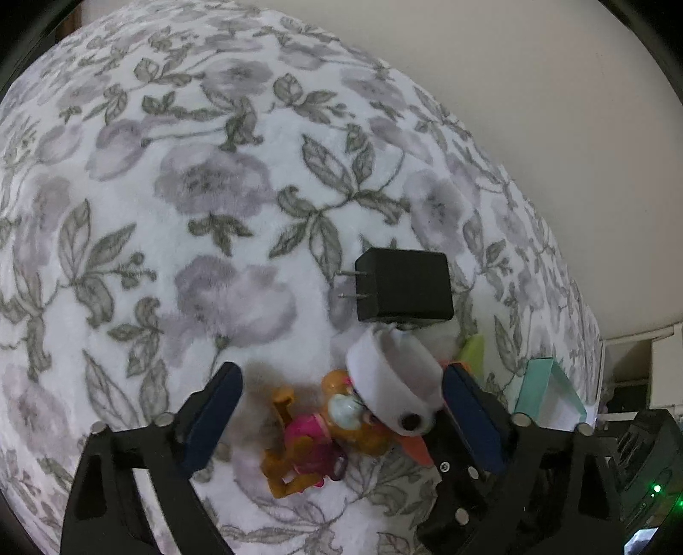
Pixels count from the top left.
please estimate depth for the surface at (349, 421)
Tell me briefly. That's 0.109m.
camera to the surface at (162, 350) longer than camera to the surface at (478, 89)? no
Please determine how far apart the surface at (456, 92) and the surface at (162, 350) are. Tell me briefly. Around 0.404m.
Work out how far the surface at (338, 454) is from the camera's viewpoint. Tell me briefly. The surface at (338, 454) sits about 0.106m away.
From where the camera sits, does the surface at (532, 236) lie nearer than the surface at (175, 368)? no
